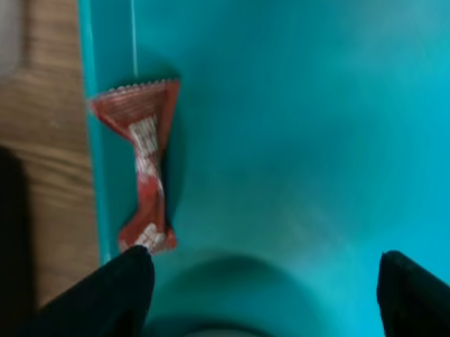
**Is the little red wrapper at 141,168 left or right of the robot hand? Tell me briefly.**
Looks like left.

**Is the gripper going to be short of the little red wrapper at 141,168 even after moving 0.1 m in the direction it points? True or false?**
false

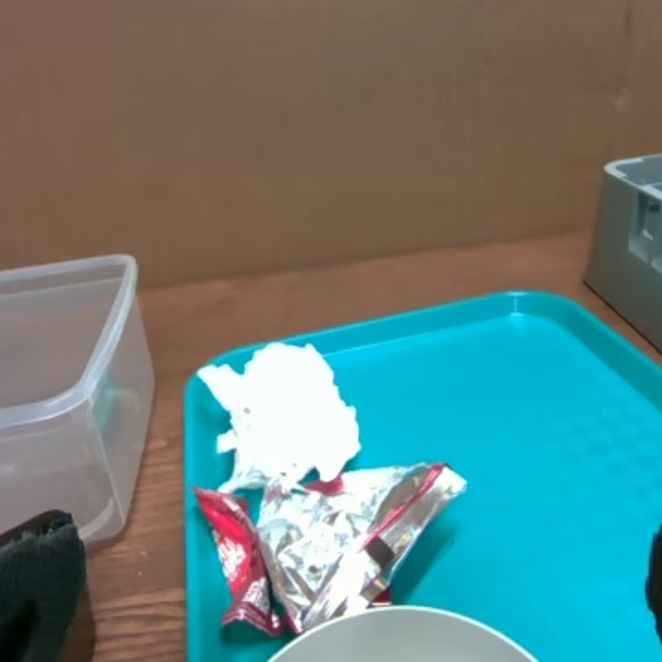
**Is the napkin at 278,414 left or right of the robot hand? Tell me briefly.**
Looks like left.

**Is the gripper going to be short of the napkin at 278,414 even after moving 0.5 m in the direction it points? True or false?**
false

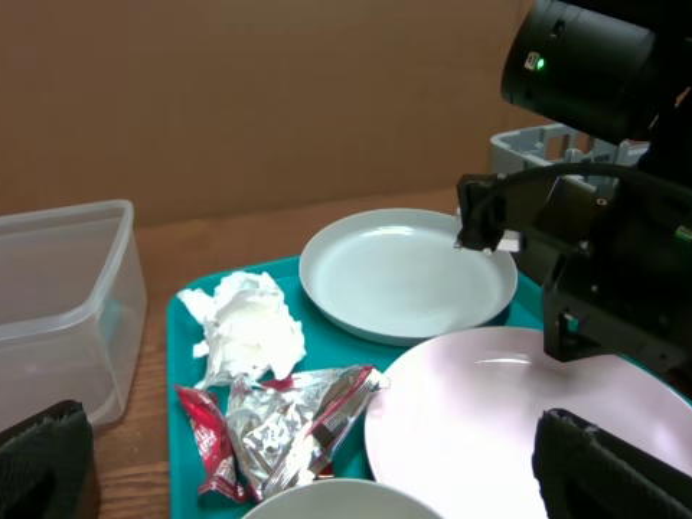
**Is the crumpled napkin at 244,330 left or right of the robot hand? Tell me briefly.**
Looks like left.

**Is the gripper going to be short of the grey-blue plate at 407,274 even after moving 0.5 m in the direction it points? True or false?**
false

